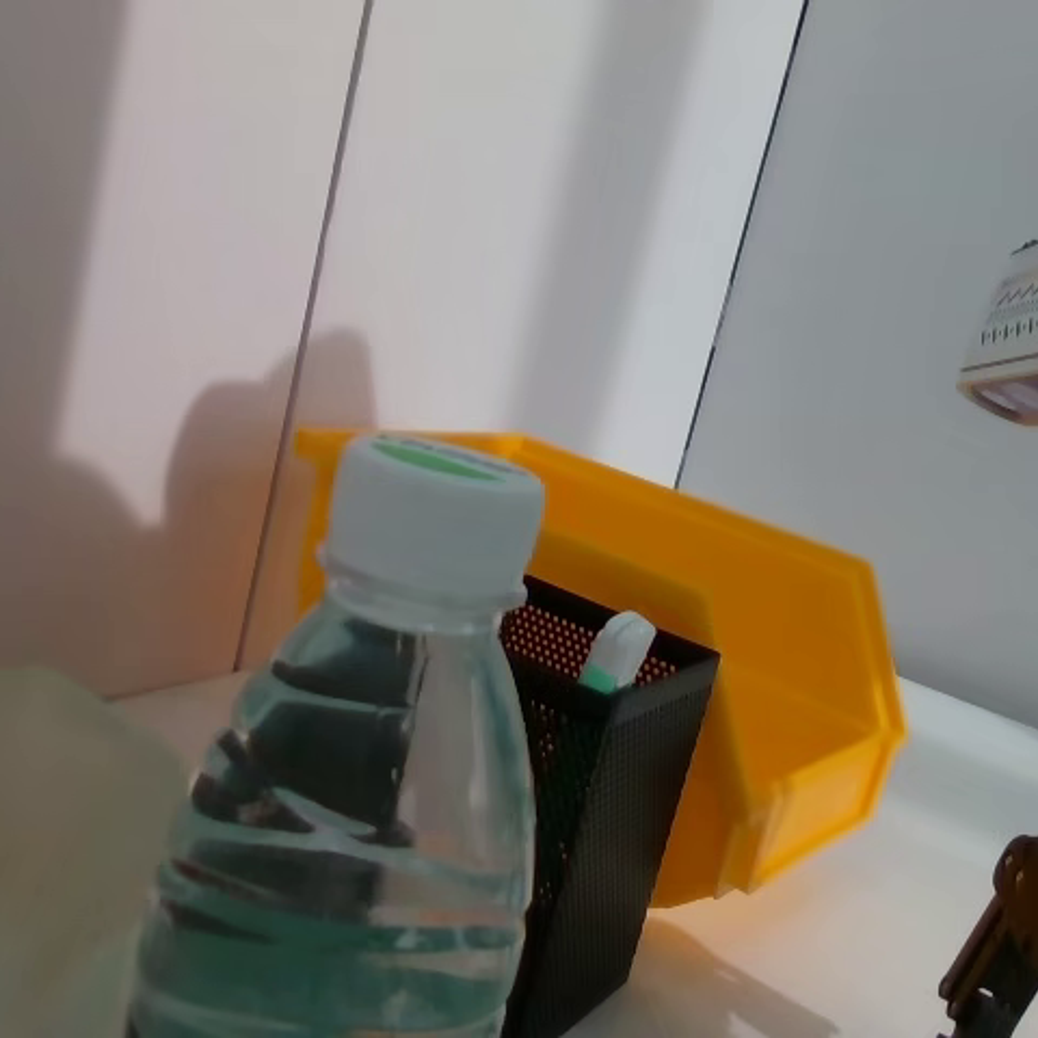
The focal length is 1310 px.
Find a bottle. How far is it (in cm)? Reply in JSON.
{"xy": [344, 885], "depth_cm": 19.4}
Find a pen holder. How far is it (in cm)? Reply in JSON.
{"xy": [608, 751], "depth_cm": 33.0}
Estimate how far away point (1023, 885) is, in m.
0.364
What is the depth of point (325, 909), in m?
0.193
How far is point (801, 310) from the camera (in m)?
0.860
